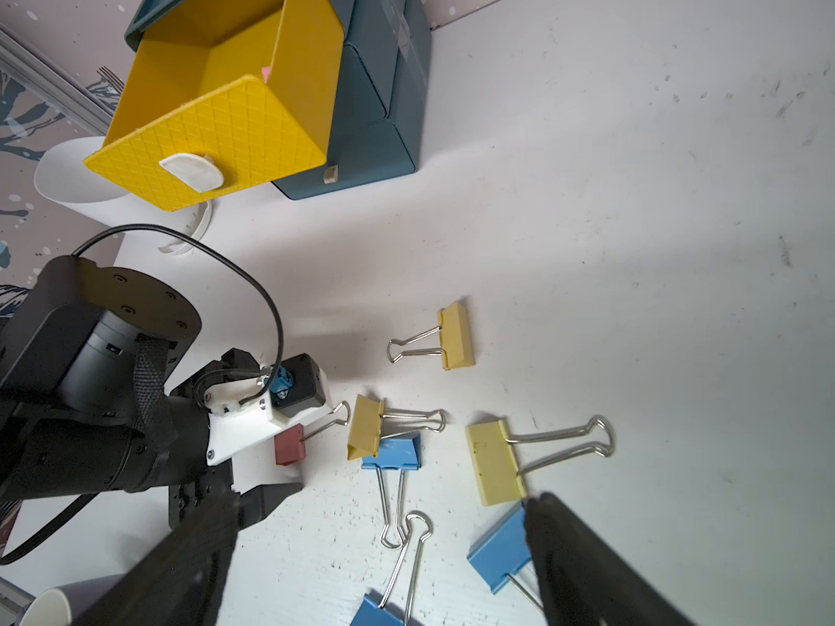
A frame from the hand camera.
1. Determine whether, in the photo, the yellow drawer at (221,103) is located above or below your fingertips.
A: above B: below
A
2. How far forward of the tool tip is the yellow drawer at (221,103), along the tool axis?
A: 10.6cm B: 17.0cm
B
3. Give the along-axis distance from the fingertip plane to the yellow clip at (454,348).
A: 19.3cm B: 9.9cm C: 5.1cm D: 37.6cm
A
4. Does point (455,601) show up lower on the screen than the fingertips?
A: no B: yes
B
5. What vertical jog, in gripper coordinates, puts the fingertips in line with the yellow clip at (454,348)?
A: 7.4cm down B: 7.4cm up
A
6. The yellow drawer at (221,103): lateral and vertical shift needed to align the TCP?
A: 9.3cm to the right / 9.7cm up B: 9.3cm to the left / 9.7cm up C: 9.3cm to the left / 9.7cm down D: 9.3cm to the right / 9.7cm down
B
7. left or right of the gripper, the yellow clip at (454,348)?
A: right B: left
A
